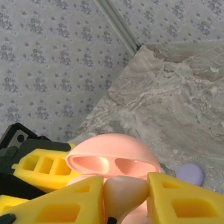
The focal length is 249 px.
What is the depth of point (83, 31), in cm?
83.0
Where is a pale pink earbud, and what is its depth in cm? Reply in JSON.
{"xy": [125, 196], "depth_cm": 9.0}
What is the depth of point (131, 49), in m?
0.96
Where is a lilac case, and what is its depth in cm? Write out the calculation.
Location: (191, 173)
Opposite edges: (178, 168), (204, 177)
Apparent span = √((204 − 178)² + (177 − 168)²) = 28 px
Physical span ≈ 4.8 cm
Distance = focal length × physical span ÷ apparent span = 249 × 4.8 ÷ 28 = 42.7 cm
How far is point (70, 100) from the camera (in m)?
0.83
